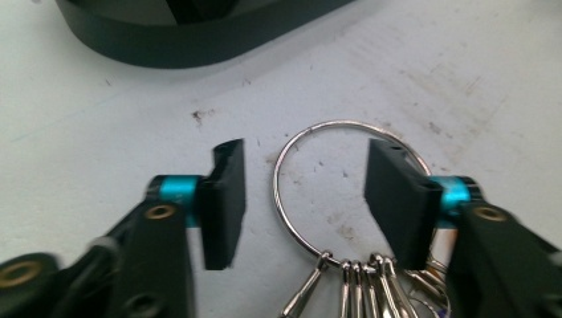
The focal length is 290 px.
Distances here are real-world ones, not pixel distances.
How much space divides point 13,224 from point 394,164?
0.483 feet

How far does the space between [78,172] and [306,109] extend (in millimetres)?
122

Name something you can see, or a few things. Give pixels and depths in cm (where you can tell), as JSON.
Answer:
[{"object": "ring", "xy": [284, 199]}, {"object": "keys", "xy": [358, 284], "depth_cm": 11.9}, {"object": "tray", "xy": [199, 45], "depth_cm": 17.0}]

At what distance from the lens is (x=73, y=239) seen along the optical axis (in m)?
0.115

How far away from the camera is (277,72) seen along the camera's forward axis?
0.617 ft

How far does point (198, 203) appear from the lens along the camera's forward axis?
0.250ft

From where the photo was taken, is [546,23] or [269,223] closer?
[269,223]

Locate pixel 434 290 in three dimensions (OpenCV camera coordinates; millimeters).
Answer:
(65, 56, 120)

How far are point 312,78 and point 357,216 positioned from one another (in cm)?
9.6

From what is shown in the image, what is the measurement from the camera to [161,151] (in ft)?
0.471

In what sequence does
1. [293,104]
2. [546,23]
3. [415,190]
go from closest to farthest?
[415,190]
[293,104]
[546,23]

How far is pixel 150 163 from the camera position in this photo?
139mm

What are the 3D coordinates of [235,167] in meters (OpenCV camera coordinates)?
(-0.014, 0.003, 0.089)

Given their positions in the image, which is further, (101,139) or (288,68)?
(288,68)

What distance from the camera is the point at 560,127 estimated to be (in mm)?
194

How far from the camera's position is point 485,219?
66 mm

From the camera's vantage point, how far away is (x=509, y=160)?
171mm

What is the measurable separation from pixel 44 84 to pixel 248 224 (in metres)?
0.140
